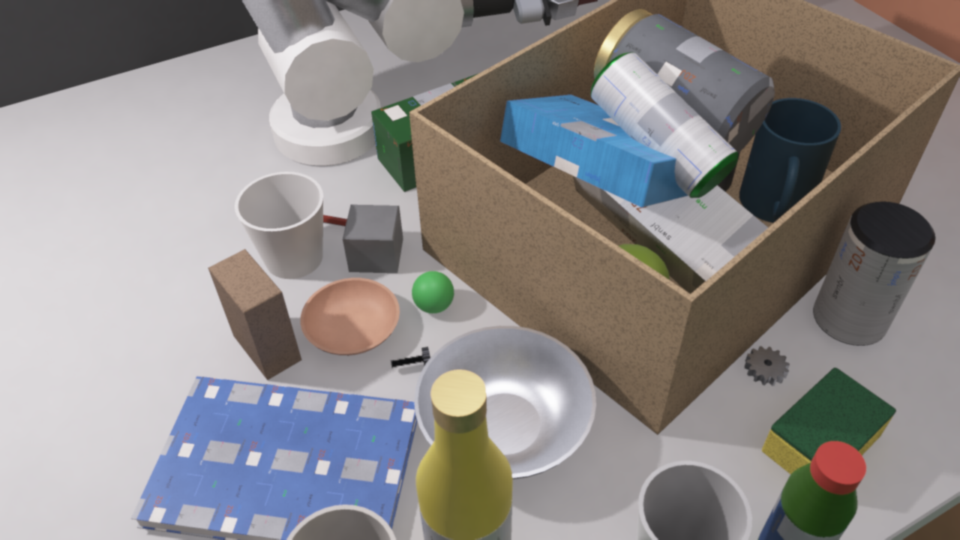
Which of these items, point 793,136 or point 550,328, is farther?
point 793,136

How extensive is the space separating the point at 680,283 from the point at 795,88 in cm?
27.5

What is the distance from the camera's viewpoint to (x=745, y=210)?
735 mm

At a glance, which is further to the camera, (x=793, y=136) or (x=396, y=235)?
(x=793, y=136)

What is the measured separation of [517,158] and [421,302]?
0.658 ft

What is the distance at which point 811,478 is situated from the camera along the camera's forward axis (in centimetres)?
53.1

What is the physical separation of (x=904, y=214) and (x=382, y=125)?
0.503 m

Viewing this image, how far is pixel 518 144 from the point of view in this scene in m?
0.777

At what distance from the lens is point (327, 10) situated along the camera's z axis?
0.858 metres

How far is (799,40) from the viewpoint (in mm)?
859

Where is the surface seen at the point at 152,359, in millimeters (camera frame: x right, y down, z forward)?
(-296, 81, 759)

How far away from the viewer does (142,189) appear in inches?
36.13

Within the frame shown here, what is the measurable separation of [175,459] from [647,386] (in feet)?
1.254

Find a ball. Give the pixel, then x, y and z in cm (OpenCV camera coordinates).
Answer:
(433, 292), at (-4.3, 2.0, 76.1)

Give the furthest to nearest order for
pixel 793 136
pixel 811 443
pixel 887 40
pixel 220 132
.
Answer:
1. pixel 220 132
2. pixel 793 136
3. pixel 887 40
4. pixel 811 443

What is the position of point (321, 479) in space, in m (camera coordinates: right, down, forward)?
(-0.124, 0.164, 0.656)

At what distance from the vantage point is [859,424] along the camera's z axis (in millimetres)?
655

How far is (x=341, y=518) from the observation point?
54.7 centimetres

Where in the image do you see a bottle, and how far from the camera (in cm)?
(463, 467), 47.8 cm
